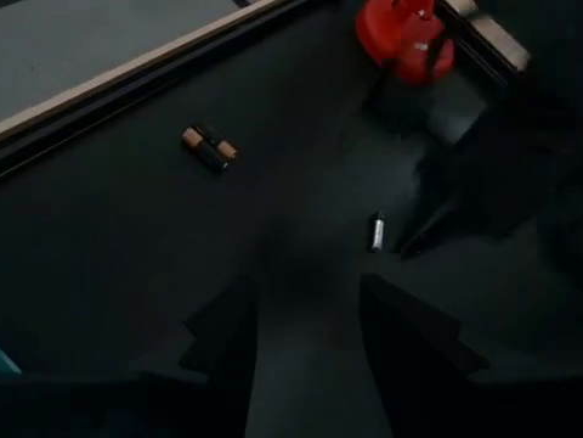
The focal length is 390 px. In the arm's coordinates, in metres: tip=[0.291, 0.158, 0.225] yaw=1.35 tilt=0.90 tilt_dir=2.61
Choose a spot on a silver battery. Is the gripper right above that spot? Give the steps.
Silver battery: at (377, 232)
Where the gripper would land: (176, 381)
Error right in the image: about 0.188 m
Error up in the image: about 0.149 m
Image right, in the arm's axes = (cos(yaw), sin(yaw)) = (cos(1.35), sin(1.35)) = (0.219, 0.976)
Image up, in the arm's axes = (-sin(yaw), cos(yaw)) = (-0.976, 0.219)
Move = error right * image right + error up * image up = 0.188 * (0.219, 0.976) + 0.149 * (-0.976, 0.219) = (-0.104, 0.216) m
Target = tip + move = (0.291, 0.158) + (-0.104, 0.216) = (0.187, 0.374) m
Distance to move = sqrt((-0.104)^2 + 0.216^2) = 0.240 m
Lined up (within 0.02 m)? 0.240 >= 0.02, so no
